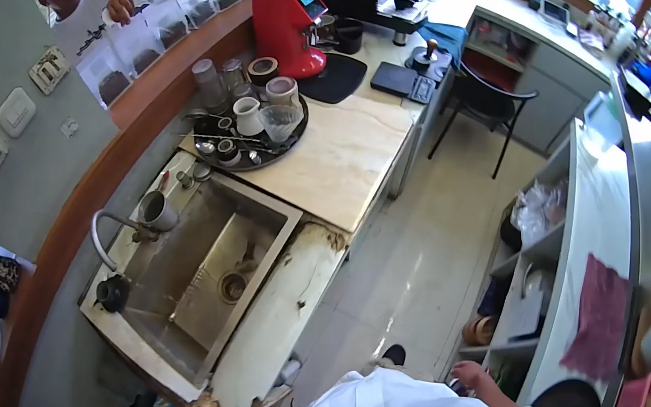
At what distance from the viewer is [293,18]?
2.471 feet

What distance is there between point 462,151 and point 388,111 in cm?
121.8

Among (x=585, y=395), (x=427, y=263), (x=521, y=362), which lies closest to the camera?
(x=585, y=395)

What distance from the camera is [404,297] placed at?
148.2 cm

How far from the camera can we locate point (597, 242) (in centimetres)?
69.5

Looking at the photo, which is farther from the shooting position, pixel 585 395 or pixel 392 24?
pixel 392 24

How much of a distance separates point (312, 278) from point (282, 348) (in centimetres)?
17.7

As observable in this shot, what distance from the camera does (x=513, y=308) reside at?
1011 millimetres

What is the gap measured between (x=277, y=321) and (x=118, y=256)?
1.717ft

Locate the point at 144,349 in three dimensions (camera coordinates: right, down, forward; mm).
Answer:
(-458, 354, 606)

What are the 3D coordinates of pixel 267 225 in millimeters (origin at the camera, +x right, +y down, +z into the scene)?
(-177, 66, 926)

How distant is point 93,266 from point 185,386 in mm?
423

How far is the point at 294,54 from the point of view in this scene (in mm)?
871

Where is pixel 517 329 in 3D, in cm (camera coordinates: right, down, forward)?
(72.8, 47.0, 92.6)

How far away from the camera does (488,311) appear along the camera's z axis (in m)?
1.232

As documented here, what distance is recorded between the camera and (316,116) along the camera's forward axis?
2.812 feet

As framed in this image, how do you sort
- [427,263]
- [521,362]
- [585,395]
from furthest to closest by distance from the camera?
1. [427,263]
2. [521,362]
3. [585,395]

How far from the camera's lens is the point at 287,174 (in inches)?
31.13

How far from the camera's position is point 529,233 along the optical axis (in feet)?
3.679

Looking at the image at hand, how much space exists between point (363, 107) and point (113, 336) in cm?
95.1

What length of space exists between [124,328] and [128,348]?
0.060 meters

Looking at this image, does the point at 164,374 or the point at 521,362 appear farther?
the point at 521,362
